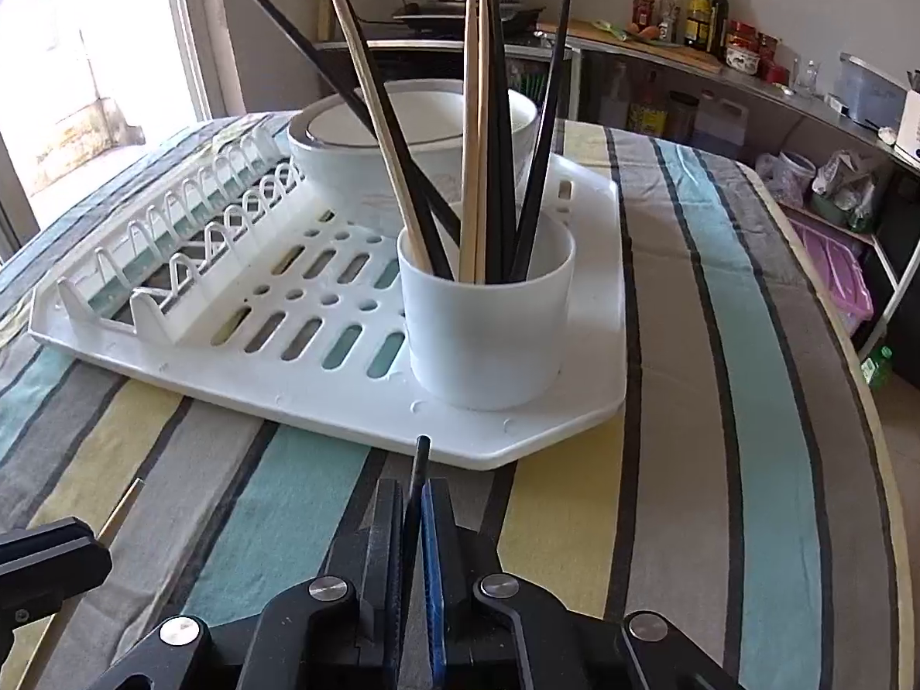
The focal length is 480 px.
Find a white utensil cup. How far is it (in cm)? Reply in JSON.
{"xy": [485, 345], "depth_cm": 16.6}
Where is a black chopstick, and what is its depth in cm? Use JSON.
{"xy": [536, 177], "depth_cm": 18.1}
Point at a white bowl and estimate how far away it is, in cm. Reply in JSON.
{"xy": [334, 149], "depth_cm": 22.6}
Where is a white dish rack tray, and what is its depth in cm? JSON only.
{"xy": [265, 307], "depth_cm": 25.6}
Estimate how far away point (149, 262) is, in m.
0.30
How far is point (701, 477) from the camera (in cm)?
17.3
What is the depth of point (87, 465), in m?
0.20
